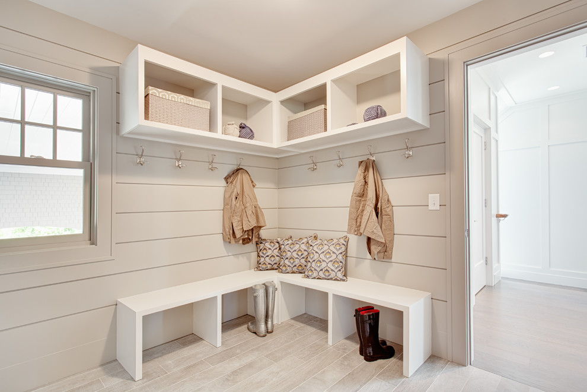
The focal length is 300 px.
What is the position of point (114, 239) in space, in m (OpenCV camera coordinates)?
(-1.28, 0.31, 2.13)

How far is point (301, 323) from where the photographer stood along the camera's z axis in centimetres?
274

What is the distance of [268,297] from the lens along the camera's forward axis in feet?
8.25

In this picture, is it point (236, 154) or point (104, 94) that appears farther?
point (236, 154)

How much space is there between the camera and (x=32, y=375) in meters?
1.79

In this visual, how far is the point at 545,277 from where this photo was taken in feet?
13.1

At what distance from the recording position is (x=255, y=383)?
182 cm

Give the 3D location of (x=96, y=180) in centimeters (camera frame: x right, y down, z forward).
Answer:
(-137, -11, 206)

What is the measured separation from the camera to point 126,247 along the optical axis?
219 cm

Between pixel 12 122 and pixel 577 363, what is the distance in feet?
13.3

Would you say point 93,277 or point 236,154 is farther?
point 236,154

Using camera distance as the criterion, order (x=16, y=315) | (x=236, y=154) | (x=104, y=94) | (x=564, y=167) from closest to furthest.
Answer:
(x=16, y=315), (x=104, y=94), (x=236, y=154), (x=564, y=167)

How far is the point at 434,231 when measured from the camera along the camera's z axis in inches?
83.7

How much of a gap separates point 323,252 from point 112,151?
1.81 meters

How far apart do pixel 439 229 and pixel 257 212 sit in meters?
1.57

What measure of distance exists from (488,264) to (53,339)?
4553 millimetres

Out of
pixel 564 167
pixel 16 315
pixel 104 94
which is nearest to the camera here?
pixel 16 315

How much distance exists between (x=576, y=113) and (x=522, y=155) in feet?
2.43

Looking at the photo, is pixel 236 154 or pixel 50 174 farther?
pixel 236 154

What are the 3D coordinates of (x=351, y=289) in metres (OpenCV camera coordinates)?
(0.44, 0.71, 2.27)

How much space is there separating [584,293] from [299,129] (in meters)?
3.94

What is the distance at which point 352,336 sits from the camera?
2465 mm

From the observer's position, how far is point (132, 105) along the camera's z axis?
1.99m
